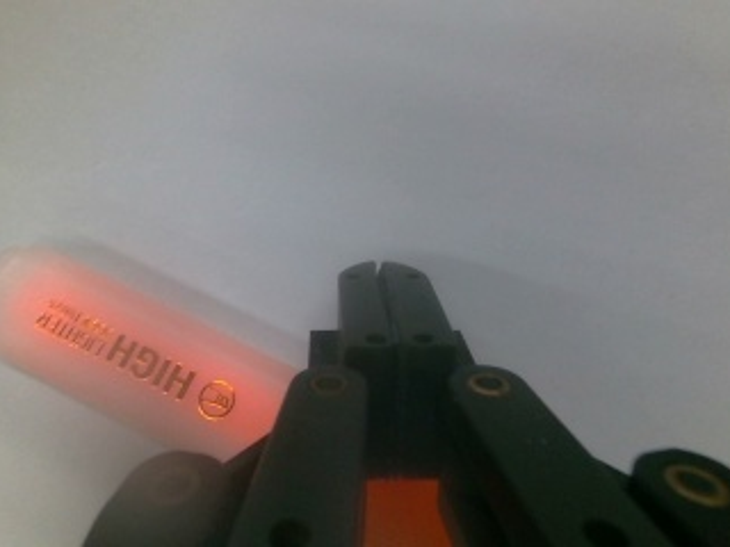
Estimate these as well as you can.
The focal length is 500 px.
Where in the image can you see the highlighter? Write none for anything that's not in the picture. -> x=119, y=352
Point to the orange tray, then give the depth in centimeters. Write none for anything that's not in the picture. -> none
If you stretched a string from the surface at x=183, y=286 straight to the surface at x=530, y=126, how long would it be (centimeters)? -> The real-world distance between the surface at x=183, y=286 and the surface at x=530, y=126 is approximately 9.7 cm.
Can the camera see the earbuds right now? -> Nope
